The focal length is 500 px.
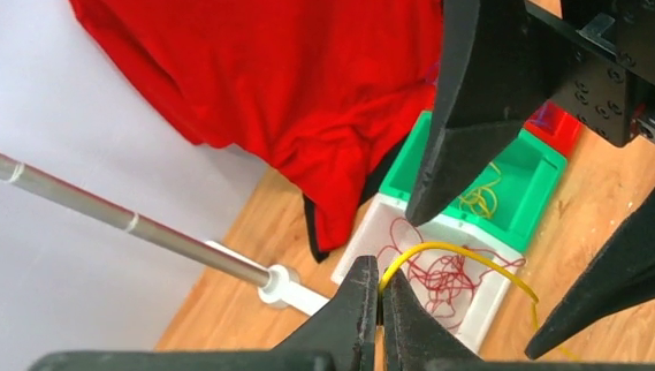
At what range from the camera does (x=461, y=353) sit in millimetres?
78

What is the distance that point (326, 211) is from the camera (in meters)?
0.70

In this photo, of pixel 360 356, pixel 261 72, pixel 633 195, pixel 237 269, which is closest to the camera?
pixel 360 356

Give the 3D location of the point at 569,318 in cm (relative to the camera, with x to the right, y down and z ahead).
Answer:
(7.3, 4.0, 14.1)

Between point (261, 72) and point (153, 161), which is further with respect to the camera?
point (153, 161)

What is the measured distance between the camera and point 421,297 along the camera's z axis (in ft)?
1.91

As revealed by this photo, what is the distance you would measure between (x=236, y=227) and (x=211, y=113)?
0.22 m

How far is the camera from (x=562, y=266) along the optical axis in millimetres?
506

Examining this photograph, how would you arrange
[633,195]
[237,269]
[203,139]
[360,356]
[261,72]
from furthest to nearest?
[203,139]
[261,72]
[237,269]
[633,195]
[360,356]

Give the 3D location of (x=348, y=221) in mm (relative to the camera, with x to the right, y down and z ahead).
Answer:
(30, 51, 694)

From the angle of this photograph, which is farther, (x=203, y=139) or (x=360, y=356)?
(x=203, y=139)

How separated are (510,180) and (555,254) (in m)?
0.11

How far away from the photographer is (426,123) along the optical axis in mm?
620

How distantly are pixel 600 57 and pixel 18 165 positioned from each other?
1.548 ft

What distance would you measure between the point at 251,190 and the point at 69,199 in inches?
15.74

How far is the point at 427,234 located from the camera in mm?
600

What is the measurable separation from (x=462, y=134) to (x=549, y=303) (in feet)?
1.29

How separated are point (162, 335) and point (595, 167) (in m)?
0.70

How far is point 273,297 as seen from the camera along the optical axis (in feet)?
2.28

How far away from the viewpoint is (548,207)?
0.55 m

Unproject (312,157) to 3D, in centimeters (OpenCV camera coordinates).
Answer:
(-2.0, -4.0, 73.7)

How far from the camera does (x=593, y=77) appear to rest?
15.9 cm

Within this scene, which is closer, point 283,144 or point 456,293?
point 456,293
